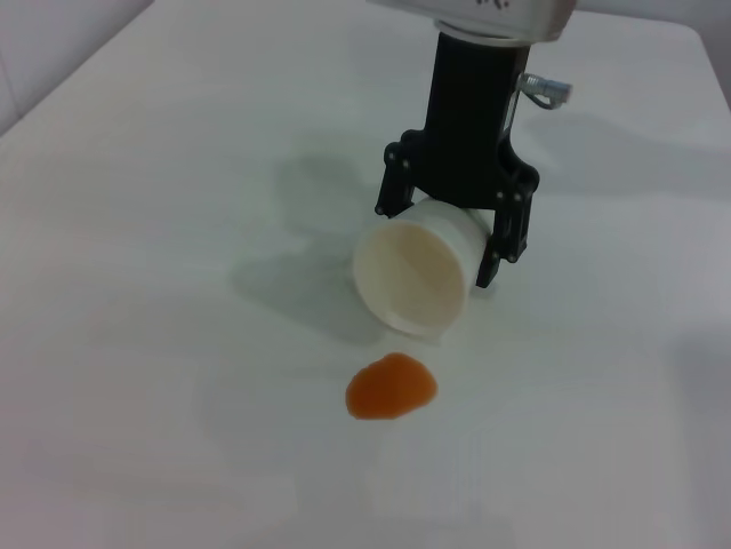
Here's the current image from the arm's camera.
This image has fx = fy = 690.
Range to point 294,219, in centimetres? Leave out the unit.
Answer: 50
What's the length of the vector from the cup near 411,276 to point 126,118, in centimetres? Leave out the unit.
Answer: 32
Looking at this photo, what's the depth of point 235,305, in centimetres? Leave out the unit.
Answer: 43
